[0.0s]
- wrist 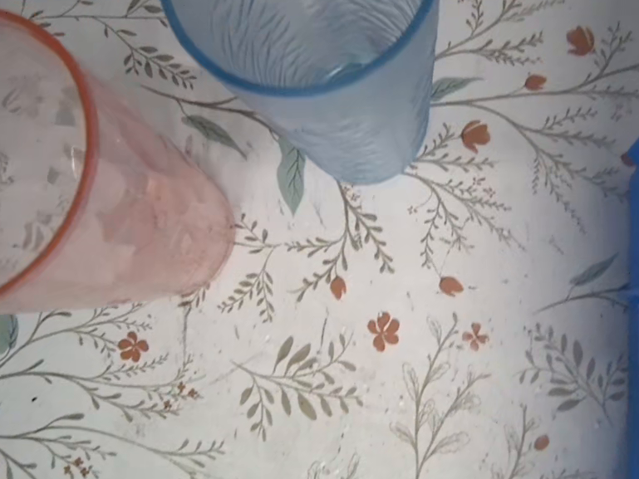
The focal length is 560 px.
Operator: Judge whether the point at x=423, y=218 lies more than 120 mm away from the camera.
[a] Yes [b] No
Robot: a
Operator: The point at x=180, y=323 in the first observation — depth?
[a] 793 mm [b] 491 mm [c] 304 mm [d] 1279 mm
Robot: c
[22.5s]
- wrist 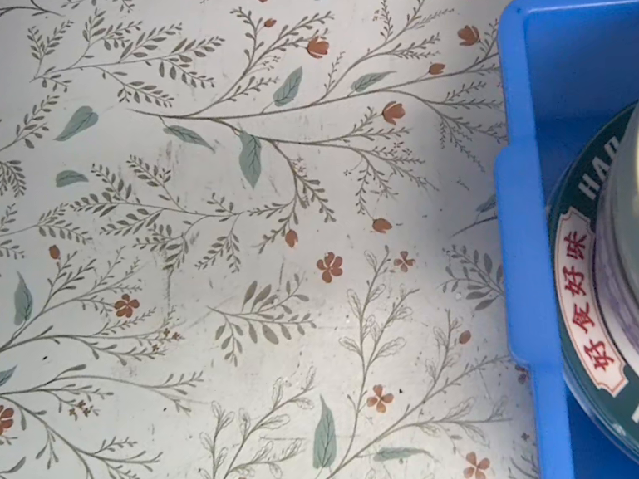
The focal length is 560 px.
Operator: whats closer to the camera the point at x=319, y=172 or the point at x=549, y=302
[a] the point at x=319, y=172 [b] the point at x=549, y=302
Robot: b
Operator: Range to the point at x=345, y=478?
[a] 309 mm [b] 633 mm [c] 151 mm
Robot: a
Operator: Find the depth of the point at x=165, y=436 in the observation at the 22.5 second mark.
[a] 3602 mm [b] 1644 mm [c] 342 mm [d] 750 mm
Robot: c
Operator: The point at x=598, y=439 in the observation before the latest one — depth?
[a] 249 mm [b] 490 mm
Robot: a
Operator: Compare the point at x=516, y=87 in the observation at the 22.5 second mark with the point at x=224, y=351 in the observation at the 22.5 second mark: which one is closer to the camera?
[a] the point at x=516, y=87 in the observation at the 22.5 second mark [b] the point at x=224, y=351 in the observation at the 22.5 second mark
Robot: a
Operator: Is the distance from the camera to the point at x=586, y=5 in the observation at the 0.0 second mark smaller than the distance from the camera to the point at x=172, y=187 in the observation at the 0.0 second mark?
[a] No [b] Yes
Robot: a
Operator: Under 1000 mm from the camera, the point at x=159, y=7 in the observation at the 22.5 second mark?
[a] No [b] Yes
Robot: b
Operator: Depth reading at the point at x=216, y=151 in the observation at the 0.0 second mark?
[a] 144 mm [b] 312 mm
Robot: b
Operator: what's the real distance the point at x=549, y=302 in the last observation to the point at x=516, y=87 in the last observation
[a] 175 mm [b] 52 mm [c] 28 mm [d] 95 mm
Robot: d
